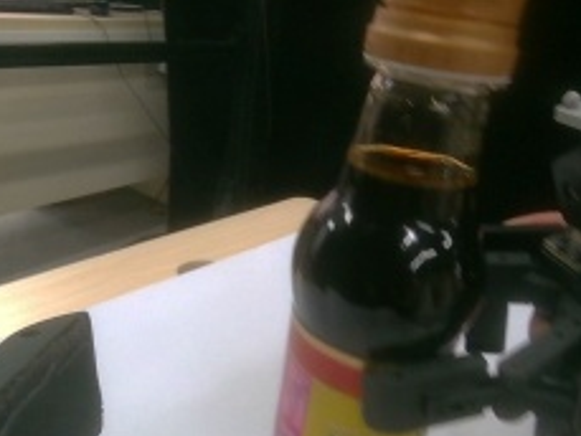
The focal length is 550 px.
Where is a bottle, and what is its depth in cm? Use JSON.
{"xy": [386, 264], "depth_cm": 16.2}
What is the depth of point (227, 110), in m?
1.478
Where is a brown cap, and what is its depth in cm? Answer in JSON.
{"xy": [447, 34], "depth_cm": 13.5}
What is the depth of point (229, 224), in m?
0.620
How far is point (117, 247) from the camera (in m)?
1.883
